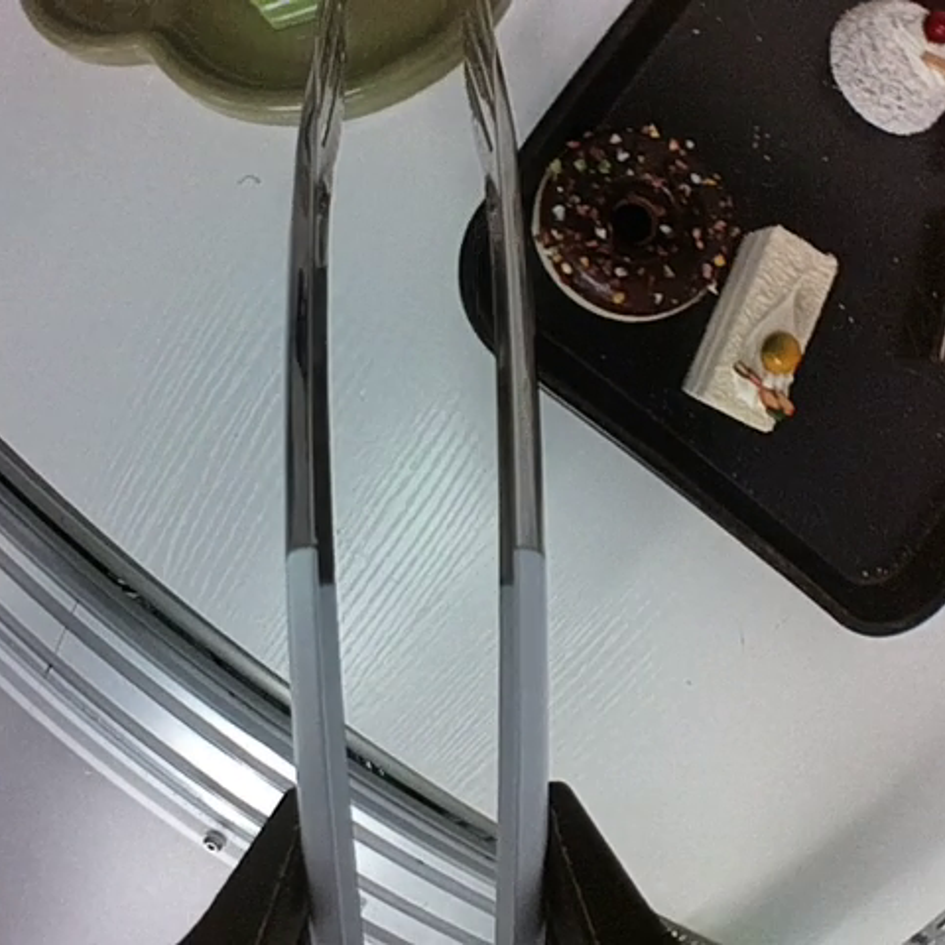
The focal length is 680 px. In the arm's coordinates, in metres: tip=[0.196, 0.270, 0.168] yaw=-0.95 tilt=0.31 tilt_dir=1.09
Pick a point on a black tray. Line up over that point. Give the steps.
Black tray: at (882, 491)
Going straight down, the gripper lands at: (492, 526)
Error right in the picture ≈ 0.163 m
Error up in the picture ≈ 0.016 m
Picture right, in the arm's axes = (cos(yaw), sin(yaw)) = (cos(-0.95), sin(-0.95)) = (0.582, -0.813)
Picture up, in the arm's axes = (-sin(yaw), cos(yaw)) = (0.813, 0.582)
Move = error right × picture right + error up × picture up = 0.163 × (0.582, -0.813) + 0.016 × (0.813, 0.582) = (0.108, -0.123) m
Goal = tip + move = (0.196, 0.270) + (0.108, -0.123) = (0.304, 0.147) m
Distance to move = √(0.108² + (-0.123)²) = 0.164 m
Lined up before moving (within 0.02 m)? 0.164 ≥ 0.02, so no
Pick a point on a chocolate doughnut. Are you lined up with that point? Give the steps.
Chocolate doughnut: at (636, 235)
Going straight down, the gripper lands at: (492, 526)
Error right in the picture ≈ 0.050 m
Error up in the picture ≈ 0.108 m
Picture right, in the arm's axes = (cos(yaw), sin(yaw)) = (cos(-0.95), sin(-0.95)) = (0.582, -0.813)
Picture up, in the arm's axes = (-sin(yaw), cos(yaw)) = (0.813, 0.582)
Move = error right × picture right + error up × picture up = 0.050 × (0.582, -0.813) + 0.108 × (0.813, 0.582) = (0.117, 0.022) m
Goal = tip + move = (0.196, 0.270) + (0.117, 0.022) = (0.313, 0.292) m
Distance to move = √(0.117² + 0.022²) = 0.119 m
Lined up (within 0.02 m)? 0.119 ≥ 0.02, so no
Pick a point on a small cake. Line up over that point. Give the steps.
Small cake: at (764, 319)
Going straight down, the gripper lands at: (492, 526)
Error right in the picture ≈ 0.091 m
Error up in the picture ≈ 0.080 m
Picture right, in the arm's axes = (cos(yaw), sin(yaw)) = (cos(-0.95), sin(-0.95)) = (0.582, -0.813)
Picture up, in the arm's axes = (-sin(yaw), cos(yaw)) = (0.813, 0.582)
Move = error right × picture right + error up × picture up = 0.091 × (0.582, -0.813) + 0.080 × (0.813, 0.582) = (0.118, -0.027) m
Goal = tip + move = (0.196, 0.270) + (0.118, -0.027) = (0.314, 0.243) m
Distance to move = √(0.118² + (-0.027)²) = 0.121 m
Lined up before moving (within 0.02 m)? 0.121 ≥ 0.02, so no
